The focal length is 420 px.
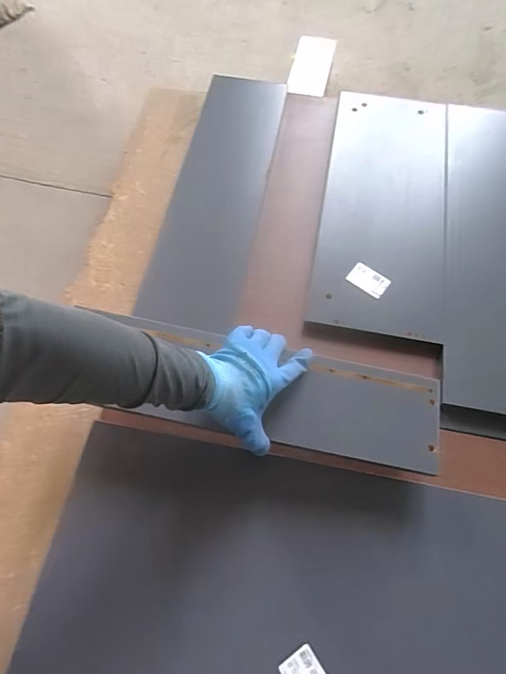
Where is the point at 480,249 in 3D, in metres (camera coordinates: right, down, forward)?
(0.426, -0.163, 0.790)

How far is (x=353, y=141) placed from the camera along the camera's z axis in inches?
32.29

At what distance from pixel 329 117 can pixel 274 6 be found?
62.8 cm

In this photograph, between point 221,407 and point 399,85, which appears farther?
point 399,85

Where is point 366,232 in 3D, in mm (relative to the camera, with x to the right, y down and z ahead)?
(196, -180, 730)

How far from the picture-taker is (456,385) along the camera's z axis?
71.0 centimetres

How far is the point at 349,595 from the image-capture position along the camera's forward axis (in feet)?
1.936

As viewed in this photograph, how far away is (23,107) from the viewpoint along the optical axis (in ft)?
3.487

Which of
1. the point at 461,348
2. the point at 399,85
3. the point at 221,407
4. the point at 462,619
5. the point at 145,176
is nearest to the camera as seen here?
the point at 221,407

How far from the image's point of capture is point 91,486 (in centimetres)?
58.9

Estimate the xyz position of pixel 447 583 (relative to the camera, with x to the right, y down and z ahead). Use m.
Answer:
(0.260, 0.330, 0.566)

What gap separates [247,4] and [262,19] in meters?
0.064

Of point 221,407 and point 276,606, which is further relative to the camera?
point 276,606

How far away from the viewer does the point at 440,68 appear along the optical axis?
1.114m

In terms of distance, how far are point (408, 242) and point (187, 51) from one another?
804 mm

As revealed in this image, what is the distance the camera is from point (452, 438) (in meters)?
0.607

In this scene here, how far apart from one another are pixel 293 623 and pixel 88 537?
308 mm

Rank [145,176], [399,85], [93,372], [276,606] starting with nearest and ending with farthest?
[93,372] < [276,606] < [145,176] < [399,85]

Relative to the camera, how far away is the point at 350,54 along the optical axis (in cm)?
115.3

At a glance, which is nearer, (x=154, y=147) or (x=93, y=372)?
(x=93, y=372)

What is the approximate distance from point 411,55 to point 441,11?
0.252 m

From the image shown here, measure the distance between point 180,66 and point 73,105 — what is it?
284mm

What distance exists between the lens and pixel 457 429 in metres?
0.607
